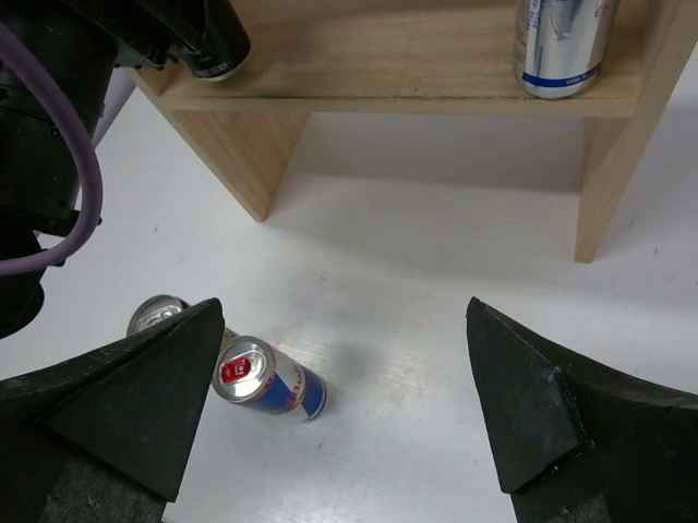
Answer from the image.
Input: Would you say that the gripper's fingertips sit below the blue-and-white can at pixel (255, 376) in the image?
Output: No
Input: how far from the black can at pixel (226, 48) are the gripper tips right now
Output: 10.4 inches
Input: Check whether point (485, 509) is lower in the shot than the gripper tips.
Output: Yes
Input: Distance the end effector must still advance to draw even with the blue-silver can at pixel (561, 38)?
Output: 6.2 inches
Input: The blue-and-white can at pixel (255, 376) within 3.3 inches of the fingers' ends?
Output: No
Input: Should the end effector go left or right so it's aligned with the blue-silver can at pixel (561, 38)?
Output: Right
